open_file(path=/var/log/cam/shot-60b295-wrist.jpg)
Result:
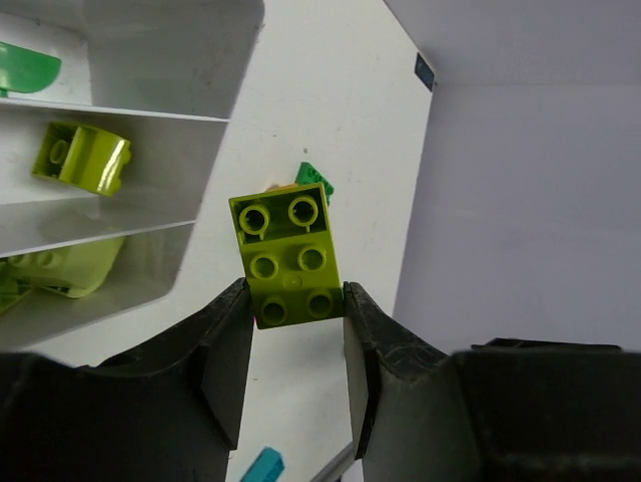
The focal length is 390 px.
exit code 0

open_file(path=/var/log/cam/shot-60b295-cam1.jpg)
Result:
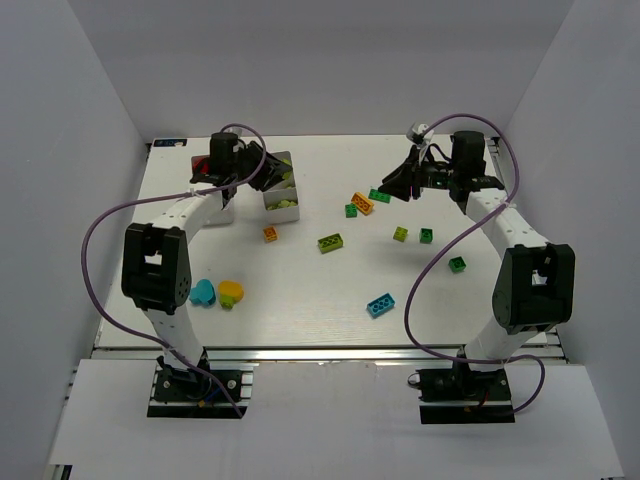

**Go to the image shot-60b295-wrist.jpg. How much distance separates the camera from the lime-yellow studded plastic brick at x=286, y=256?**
13.6 centimeters

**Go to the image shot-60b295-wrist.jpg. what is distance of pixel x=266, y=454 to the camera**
46.9 centimeters

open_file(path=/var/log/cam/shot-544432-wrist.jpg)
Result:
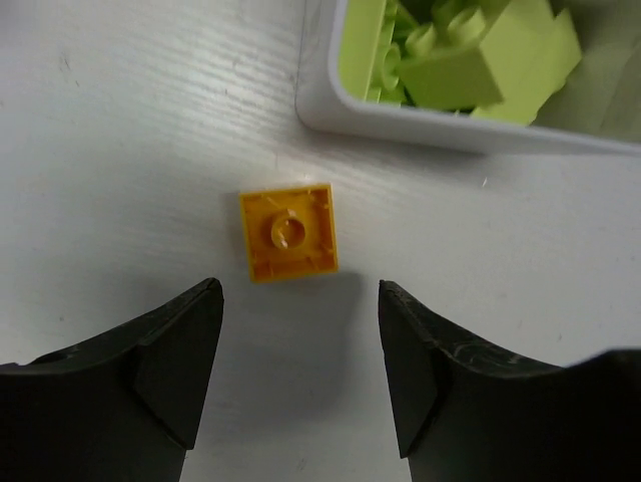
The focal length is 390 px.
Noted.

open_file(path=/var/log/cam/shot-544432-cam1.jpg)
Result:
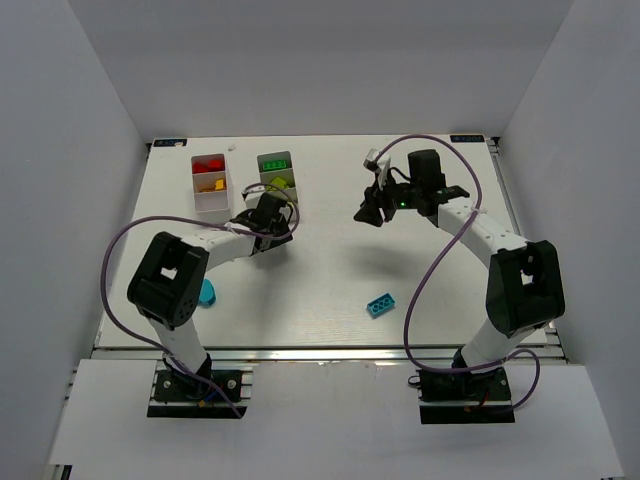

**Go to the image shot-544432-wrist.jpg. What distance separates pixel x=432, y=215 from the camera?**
16.8 centimeters

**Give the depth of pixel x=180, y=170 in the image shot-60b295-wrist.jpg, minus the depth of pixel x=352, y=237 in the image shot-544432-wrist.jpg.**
3.4 centimeters

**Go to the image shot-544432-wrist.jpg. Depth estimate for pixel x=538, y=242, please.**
17.9 centimeters

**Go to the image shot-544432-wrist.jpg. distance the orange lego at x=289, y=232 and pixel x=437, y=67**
7.0 centimeters

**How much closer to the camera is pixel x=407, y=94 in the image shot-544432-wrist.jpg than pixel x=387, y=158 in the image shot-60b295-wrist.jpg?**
48.5 centimeters

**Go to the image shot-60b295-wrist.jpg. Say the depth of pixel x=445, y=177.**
78.7 centimeters

